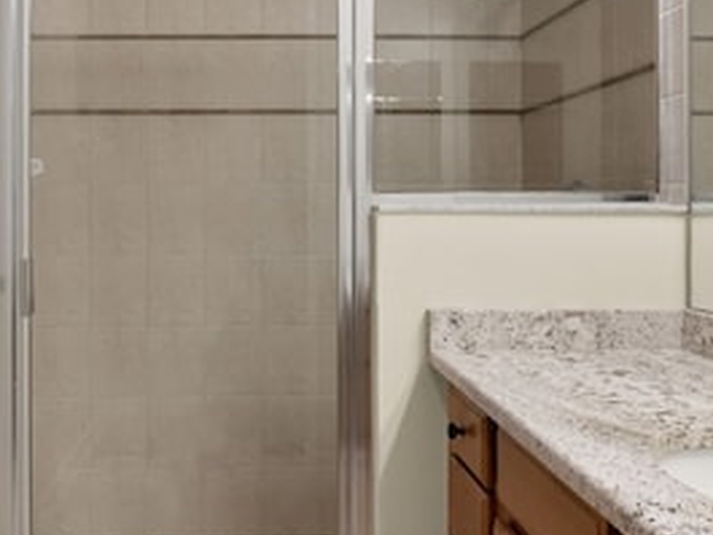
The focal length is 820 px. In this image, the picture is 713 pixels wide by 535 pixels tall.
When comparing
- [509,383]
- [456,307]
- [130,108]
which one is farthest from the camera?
[130,108]

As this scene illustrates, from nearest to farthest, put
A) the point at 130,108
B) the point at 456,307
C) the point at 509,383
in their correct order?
the point at 509,383
the point at 456,307
the point at 130,108

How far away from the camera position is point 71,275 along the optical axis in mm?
2086

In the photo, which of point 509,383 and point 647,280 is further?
point 647,280

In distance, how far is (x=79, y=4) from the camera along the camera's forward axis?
2.02m

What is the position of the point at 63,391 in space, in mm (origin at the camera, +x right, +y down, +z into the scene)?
(-777, 326, 2095)

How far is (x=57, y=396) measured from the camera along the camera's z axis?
6.78ft

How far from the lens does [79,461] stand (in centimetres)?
225

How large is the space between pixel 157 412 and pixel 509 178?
1.23 m

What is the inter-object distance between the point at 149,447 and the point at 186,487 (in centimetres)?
17

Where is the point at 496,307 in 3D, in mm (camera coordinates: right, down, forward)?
(300, 85, 1882)

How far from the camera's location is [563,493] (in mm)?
1166

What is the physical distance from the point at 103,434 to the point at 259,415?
47 centimetres

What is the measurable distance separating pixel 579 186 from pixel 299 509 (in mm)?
1119

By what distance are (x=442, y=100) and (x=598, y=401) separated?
35.6 inches

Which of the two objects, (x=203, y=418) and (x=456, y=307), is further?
(x=203, y=418)

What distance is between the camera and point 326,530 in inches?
83.8

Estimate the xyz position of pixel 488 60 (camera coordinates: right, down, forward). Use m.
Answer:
(0.32, -0.52, 2.07)

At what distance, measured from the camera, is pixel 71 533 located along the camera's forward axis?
7.25ft

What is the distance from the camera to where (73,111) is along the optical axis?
6.74 ft

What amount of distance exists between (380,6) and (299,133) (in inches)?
14.8

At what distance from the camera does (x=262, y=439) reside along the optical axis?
2345 mm
